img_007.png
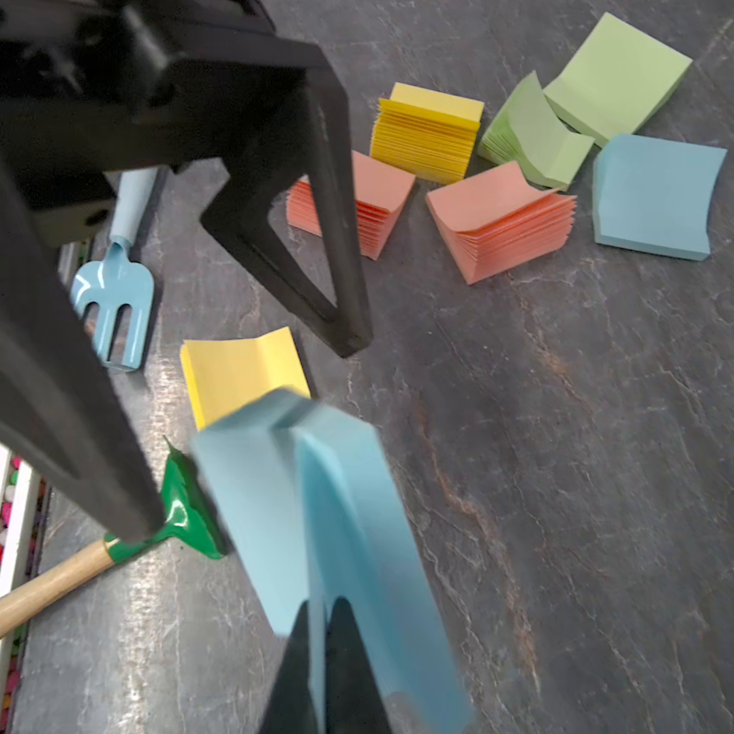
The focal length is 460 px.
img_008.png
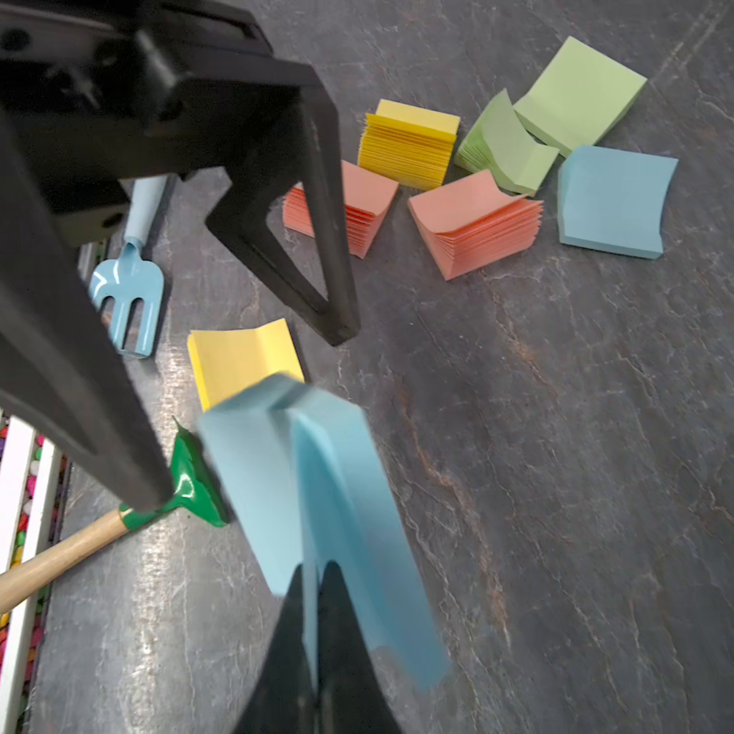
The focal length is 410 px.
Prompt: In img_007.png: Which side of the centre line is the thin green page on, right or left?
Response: right

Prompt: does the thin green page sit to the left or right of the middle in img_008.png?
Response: right

